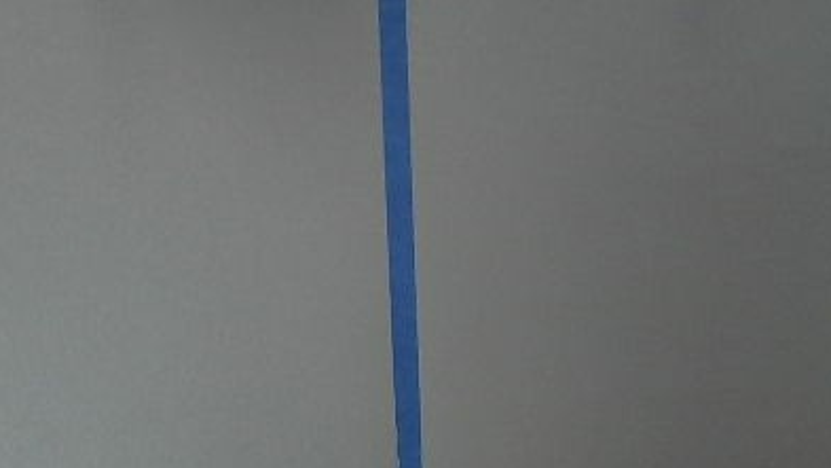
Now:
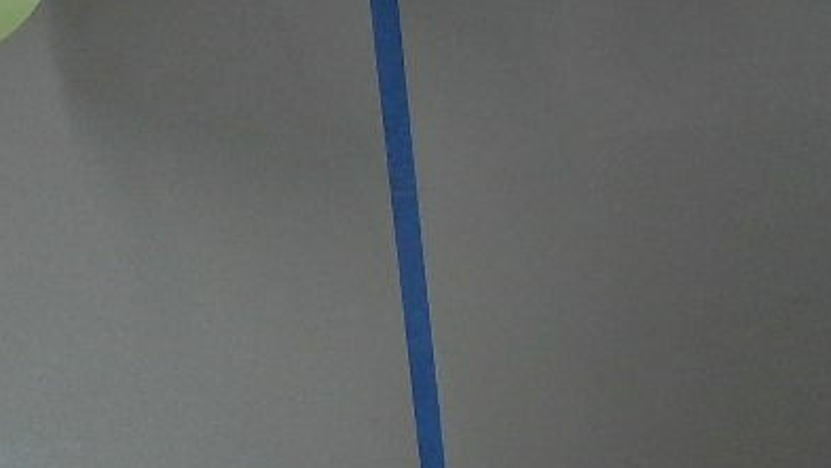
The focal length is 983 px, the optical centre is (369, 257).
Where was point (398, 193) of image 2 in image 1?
[386, 5]
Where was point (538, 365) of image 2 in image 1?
[521, 206]
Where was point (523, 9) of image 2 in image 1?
out of view
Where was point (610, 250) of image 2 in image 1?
[605, 85]
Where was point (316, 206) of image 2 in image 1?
[297, 12]
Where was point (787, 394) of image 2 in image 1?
[780, 257]
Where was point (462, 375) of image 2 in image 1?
[441, 211]
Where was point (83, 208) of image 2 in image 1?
out of view
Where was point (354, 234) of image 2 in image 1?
[336, 46]
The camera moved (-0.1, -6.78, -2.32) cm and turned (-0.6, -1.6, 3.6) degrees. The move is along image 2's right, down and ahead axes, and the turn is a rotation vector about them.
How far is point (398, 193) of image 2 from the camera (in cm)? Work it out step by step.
In image 1: (386, 5)
Lens distortion: small
Without the rotation = (386, 5) rotated by (0.6, 1.6, -3.6) degrees = (397, -8)
Disparity in y = -8 - 193 = -201 px
Pixels from centre = -8 - 257 = -265 px
Depth = (focal length × move down - pixels from centre × move ahead) / disparity = (983 × (-6.78) - (-265) × (-2.32)) / (-201) = (-6664.74 - 614.8) / (-201) = -7279.54 / (-201) = 36.2 cm
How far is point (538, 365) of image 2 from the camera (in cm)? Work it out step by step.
In image 1: (521, 206)
Lens distortion: small
Without the rotation = (521, 206) rotated by (0.6, 1.6, -3.6) degrees = (545, 185)
Disparity in y = 185 - 365 = -180 px
Pixels from centre = 185 - 257 = -72 px
Depth = (focal length × move down - pixels from centre × move ahead) / disparity = (983 × (-6.78) - (-72) × (-2.32)) / (-180) = (-6664.74 - 167.04) / (-180) = -6831.78 / (-180) = 38.0 cm
